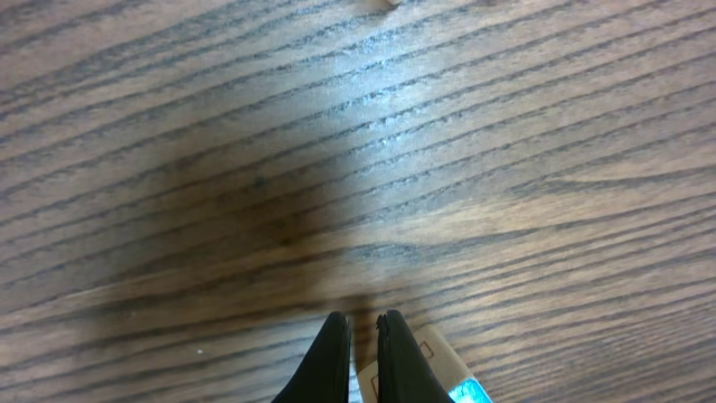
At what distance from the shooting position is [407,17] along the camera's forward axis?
10.4cm

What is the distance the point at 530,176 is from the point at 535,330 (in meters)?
0.052

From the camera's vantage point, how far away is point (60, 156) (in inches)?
3.75

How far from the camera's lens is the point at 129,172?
0.322 feet

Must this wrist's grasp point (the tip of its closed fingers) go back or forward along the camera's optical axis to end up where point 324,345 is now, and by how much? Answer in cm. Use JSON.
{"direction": "back", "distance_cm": 2.2}

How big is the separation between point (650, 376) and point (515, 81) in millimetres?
118

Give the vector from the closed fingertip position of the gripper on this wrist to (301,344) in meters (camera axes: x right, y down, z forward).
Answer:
(-0.017, 0.010, 0.015)

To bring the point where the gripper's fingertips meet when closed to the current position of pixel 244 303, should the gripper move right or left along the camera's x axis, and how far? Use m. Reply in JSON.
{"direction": "left", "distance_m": 0.033}

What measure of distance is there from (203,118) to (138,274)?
0.156 ft

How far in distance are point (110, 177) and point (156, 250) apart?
0.076ft

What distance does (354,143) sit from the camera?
10.6cm

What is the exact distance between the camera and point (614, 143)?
119 millimetres

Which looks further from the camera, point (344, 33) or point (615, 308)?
point (615, 308)

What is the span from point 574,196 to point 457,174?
0.137 ft

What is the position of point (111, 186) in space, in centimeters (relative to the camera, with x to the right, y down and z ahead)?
(-6.8, -0.4, 9.8)

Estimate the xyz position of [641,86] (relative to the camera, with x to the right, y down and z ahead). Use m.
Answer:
(0.092, -0.038, 0.118)

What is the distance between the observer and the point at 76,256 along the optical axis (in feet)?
0.324

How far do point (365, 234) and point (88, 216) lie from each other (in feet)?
0.251

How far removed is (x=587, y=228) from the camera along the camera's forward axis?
121 mm

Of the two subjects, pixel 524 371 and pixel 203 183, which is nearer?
pixel 203 183

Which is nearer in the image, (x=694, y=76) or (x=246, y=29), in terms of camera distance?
(x=246, y=29)

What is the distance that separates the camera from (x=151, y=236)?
0.101 meters

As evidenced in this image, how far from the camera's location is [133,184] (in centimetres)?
9.9

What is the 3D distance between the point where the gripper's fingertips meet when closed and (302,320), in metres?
0.022

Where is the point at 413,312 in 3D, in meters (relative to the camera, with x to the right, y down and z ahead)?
(0.017, 0.035, 0.115)
